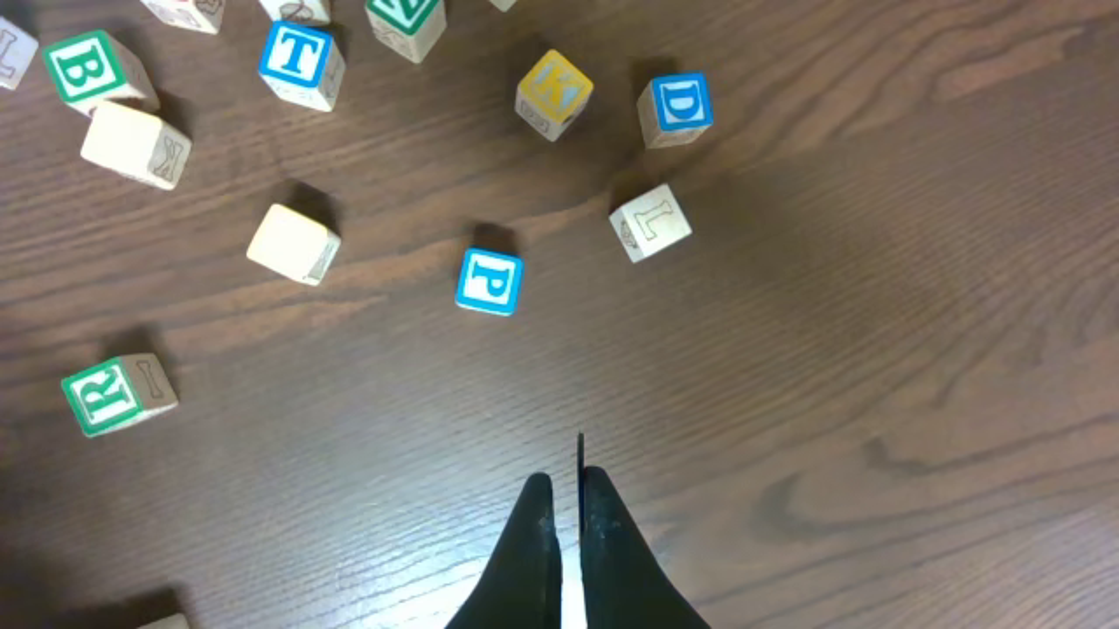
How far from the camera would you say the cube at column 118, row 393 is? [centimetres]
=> 26.8 cm
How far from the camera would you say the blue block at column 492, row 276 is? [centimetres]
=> 29.3 cm
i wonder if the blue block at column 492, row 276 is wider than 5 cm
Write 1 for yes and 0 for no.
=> 0
